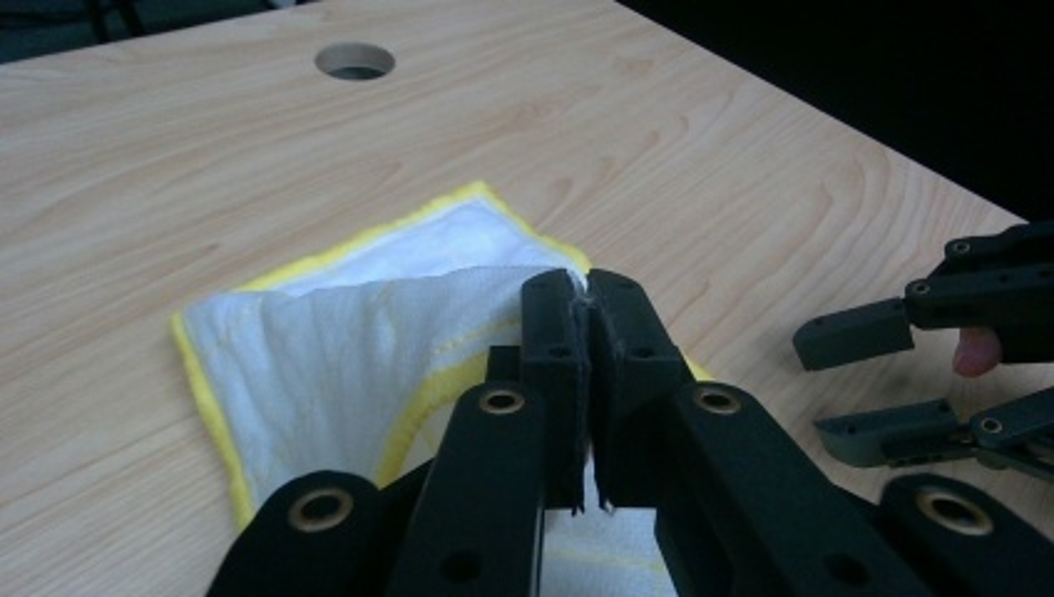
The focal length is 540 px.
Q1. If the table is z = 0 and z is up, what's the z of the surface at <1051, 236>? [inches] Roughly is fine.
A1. 3 in

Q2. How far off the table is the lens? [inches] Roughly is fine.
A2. 7 in

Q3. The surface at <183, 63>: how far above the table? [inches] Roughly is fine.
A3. 0 in

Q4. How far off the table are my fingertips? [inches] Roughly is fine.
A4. 4 in

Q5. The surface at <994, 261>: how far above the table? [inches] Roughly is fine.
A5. 3 in

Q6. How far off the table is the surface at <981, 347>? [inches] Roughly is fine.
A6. 2 in

